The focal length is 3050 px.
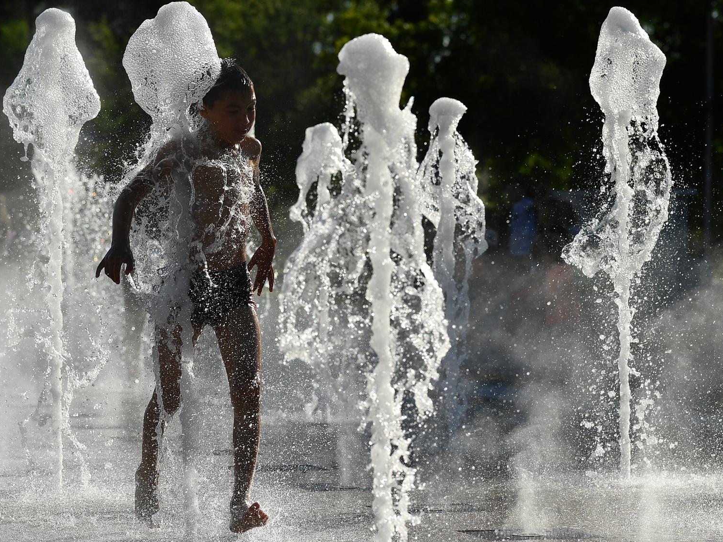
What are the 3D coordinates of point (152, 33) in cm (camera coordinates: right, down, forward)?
(-78, -89, 1145)

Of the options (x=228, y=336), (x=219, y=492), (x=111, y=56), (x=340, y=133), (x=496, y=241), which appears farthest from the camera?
(x=111, y=56)

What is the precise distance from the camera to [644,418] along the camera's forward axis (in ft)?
66.2

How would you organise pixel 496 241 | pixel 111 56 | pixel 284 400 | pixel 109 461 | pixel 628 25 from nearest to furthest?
pixel 109 461
pixel 628 25
pixel 284 400
pixel 496 241
pixel 111 56

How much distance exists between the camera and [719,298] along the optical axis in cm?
3134

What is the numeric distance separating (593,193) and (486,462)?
54.0 ft

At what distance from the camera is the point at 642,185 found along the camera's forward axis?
1417 inches

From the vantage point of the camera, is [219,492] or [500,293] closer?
[219,492]

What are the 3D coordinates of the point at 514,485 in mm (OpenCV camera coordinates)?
(679, 950, 13516)

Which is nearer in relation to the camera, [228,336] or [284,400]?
[228,336]

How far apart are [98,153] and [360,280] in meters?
19.2

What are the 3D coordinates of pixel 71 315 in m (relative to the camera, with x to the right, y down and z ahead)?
(-3.04, 0.46, 32.06)

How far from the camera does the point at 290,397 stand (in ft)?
78.8

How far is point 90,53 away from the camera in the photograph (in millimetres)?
70949

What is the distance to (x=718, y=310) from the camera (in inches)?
1190

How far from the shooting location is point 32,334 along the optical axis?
31470 millimetres

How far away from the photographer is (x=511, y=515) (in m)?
11.6

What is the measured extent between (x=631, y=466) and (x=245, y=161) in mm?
4970

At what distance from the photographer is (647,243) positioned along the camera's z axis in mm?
20046

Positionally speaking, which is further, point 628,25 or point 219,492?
point 628,25

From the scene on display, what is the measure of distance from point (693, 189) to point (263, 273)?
3819 cm

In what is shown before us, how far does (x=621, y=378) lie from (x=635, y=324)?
41.8 feet

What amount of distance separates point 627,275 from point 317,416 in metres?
3.34
